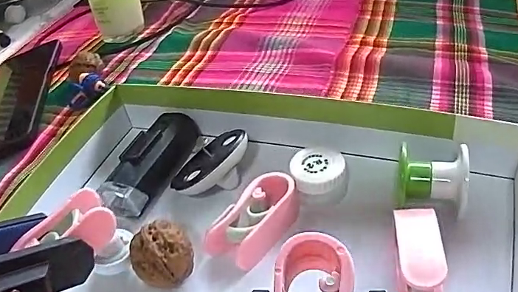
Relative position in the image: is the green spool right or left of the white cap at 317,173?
right
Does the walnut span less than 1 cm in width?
no
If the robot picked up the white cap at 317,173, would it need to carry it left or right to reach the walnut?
left
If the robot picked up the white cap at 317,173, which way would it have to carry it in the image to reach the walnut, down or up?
down
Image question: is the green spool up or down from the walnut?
up
